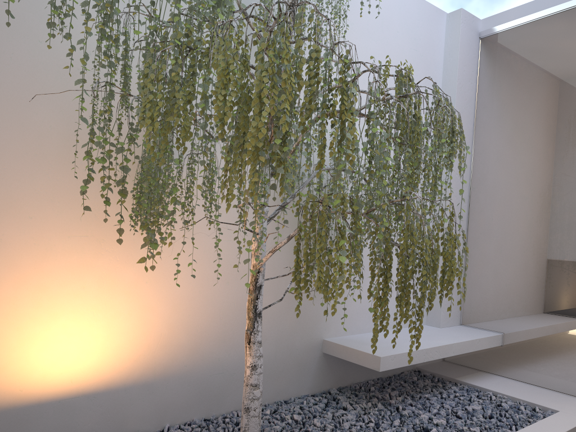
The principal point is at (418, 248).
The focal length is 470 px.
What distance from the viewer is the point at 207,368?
3.06 m

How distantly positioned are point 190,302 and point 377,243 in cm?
149

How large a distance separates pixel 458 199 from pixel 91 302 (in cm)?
295

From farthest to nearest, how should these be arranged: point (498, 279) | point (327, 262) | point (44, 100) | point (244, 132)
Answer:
point (498, 279) → point (44, 100) → point (327, 262) → point (244, 132)

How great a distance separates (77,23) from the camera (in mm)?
2471

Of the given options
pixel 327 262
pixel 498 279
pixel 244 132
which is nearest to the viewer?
pixel 244 132

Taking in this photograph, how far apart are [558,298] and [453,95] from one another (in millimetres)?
2079

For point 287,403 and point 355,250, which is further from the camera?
point 287,403

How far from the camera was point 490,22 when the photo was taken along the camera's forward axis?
14.7 ft

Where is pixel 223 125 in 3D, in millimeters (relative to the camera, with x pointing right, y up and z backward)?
(-688, 423, -1629)

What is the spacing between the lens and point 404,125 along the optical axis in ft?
8.36

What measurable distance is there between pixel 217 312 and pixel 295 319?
1.92 feet

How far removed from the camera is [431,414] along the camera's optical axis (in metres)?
3.29

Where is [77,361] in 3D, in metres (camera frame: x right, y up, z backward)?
(-1.84, -0.61, -2.55)

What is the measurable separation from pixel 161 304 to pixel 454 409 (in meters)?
2.08

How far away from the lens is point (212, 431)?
2869mm

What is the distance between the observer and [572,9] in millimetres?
3902

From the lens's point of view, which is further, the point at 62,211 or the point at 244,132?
the point at 62,211

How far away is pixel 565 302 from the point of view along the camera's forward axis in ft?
12.6

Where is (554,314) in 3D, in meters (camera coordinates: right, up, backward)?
(1.12, -0.55, -3.91)

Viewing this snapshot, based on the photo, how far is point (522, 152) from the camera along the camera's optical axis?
4188 millimetres

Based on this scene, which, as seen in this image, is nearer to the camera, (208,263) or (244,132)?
(244,132)

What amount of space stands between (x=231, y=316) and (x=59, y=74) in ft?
5.42
